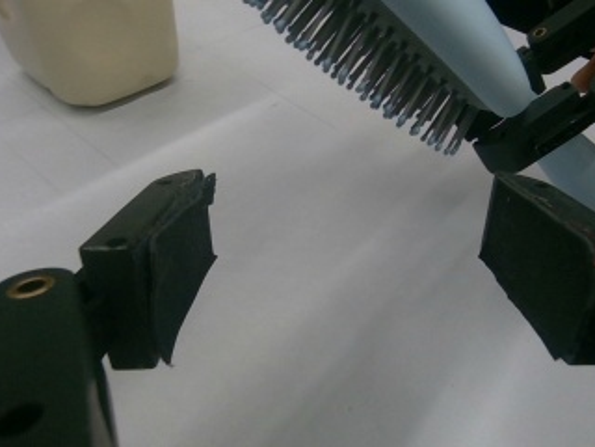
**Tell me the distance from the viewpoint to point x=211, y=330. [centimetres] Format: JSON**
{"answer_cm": 17.2}

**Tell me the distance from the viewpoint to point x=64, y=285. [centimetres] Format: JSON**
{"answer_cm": 7.4}

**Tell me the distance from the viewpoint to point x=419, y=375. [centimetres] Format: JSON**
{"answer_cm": 16.6}

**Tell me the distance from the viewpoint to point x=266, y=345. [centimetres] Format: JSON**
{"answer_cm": 16.9}

